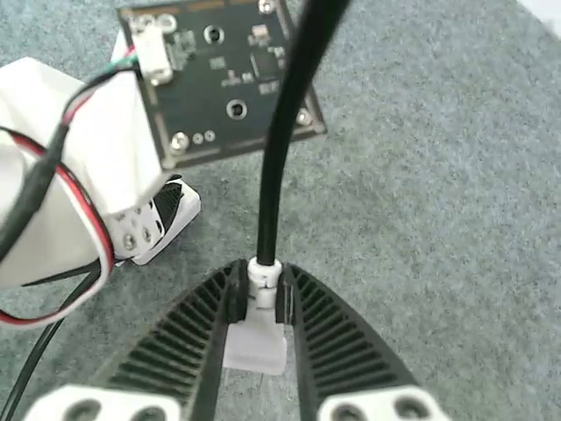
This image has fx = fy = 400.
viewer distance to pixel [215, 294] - 11.1 cm
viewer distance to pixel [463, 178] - 28.1 cm
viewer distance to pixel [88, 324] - 21.6 cm
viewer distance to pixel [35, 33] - 26.6 cm
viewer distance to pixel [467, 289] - 25.7 cm
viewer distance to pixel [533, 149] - 29.8 cm
